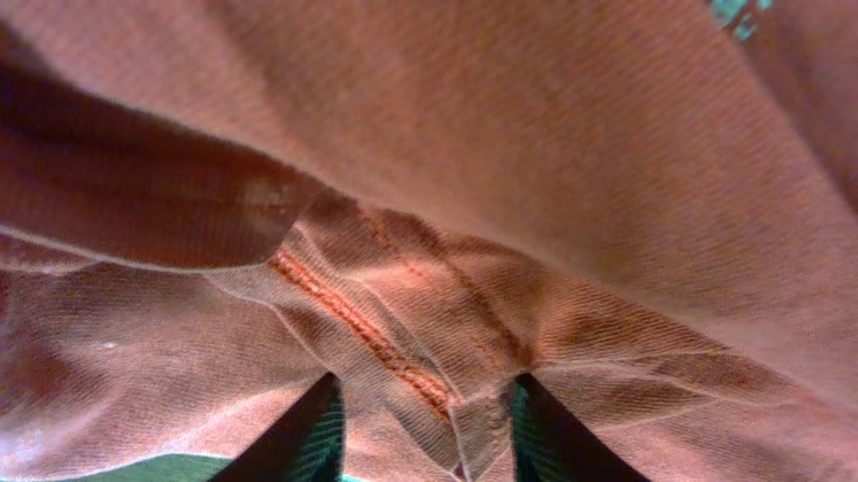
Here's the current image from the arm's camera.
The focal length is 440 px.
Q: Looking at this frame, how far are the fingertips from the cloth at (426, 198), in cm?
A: Approximately 6.3 cm
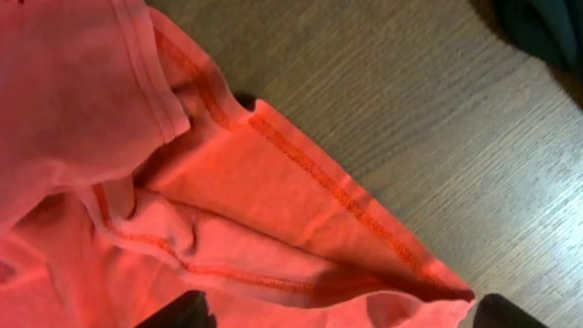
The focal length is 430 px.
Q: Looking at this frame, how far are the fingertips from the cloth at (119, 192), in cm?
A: Approximately 16.6 cm
